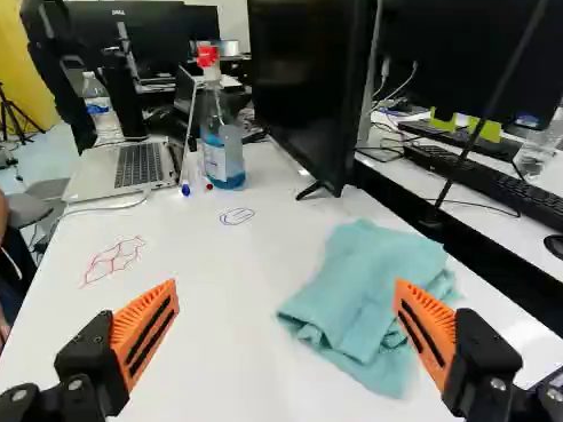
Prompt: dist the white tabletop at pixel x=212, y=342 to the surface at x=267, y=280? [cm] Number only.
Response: 11.1

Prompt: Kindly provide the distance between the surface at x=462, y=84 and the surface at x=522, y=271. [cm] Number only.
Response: 40.9

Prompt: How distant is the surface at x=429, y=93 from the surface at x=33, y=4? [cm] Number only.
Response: 131.9

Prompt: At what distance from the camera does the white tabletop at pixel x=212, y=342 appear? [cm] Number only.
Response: 29.7

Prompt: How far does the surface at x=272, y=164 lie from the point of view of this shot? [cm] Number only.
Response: 74.0

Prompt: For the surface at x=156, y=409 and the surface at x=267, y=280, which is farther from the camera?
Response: surface at x=267, y=280

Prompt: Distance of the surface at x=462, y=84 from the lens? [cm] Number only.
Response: 59.8

